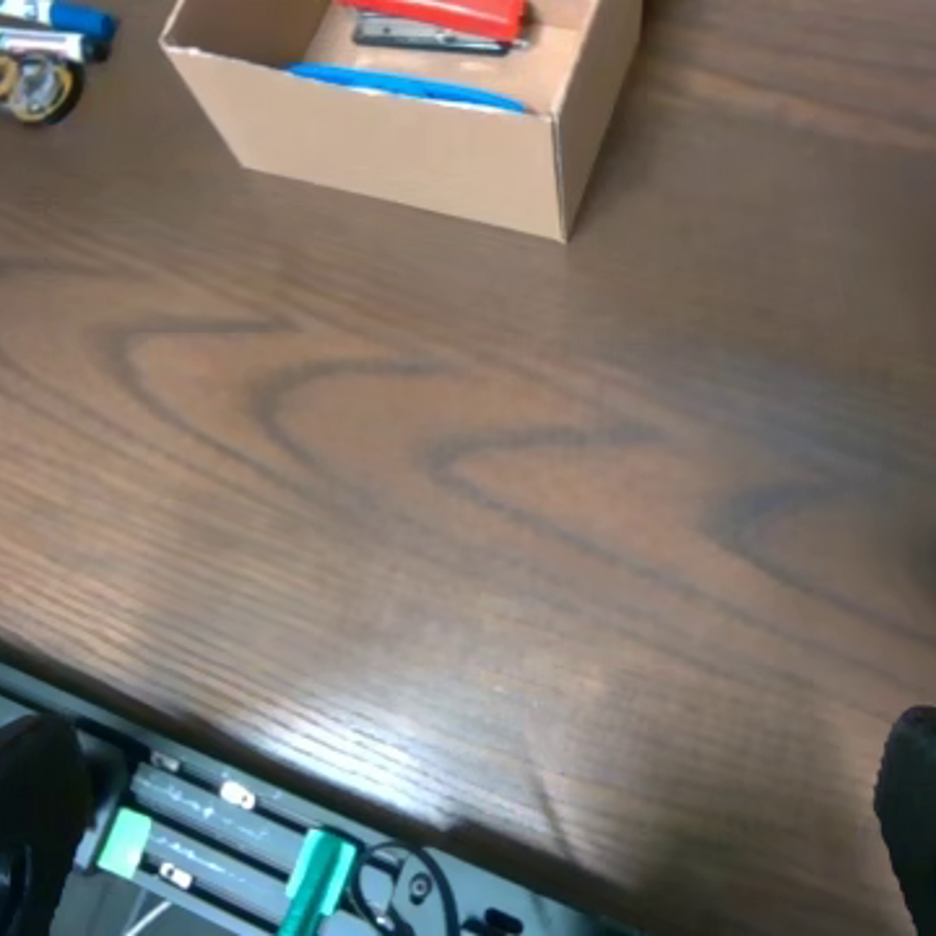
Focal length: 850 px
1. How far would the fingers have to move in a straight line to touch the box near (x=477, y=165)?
around 34.4 cm
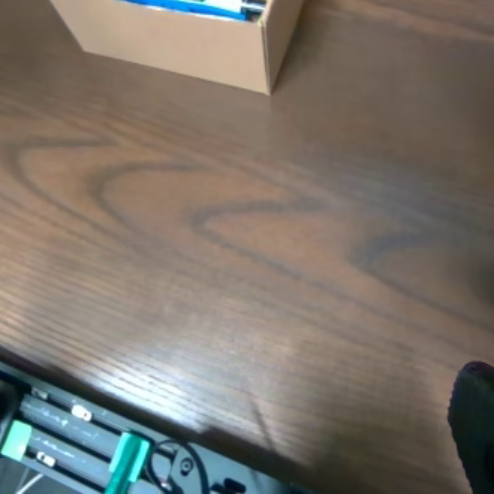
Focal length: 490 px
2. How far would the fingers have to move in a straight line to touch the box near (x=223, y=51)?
around 34.1 cm
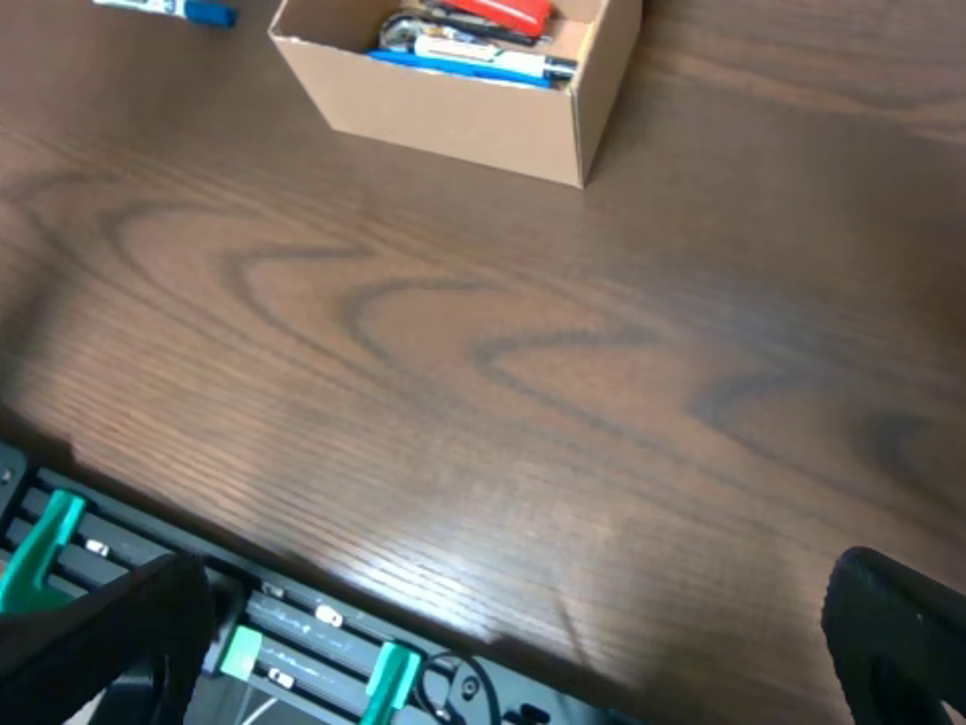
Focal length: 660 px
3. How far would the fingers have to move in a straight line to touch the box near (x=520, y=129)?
around 34.1 cm
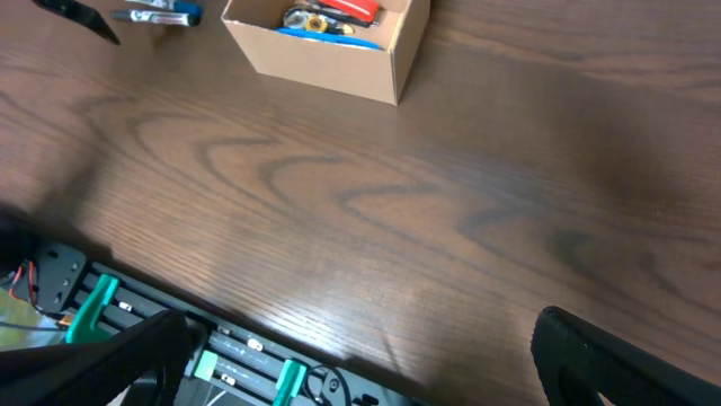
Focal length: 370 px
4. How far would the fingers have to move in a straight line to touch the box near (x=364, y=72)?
around 33.9 cm
